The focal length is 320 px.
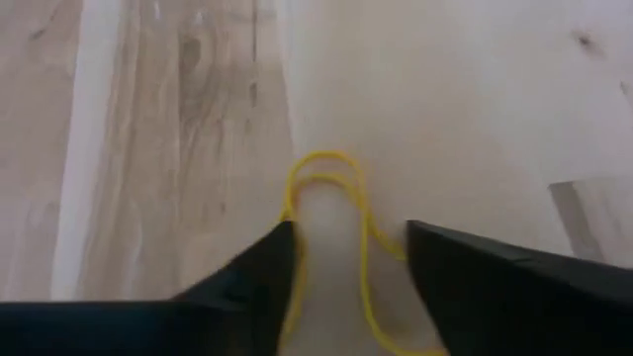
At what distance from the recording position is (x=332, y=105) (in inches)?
4.33

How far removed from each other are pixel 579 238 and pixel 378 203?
0.199 ft

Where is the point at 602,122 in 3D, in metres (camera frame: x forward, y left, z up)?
(0.105, -0.094, 0.019)

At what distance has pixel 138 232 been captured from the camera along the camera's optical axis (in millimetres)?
100

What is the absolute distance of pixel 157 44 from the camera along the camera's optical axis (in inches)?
4.71

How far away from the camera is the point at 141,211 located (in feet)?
0.335

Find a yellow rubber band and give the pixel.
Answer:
(331, 213)

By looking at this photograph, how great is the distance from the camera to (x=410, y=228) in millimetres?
97

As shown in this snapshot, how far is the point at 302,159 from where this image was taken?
0.105 metres

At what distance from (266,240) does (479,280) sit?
0.051m

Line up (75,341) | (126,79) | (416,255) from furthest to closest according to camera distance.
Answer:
(126,79), (416,255), (75,341)

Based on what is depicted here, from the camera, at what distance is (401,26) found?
0.118m

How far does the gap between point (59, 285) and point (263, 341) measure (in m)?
0.073

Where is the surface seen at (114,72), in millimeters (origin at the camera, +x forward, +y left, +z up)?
(117, 75, 40)

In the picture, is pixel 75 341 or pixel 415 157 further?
pixel 415 157

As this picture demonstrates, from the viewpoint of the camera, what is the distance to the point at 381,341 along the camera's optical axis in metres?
0.090

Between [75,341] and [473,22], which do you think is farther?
[473,22]

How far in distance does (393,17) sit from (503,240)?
0.286 feet
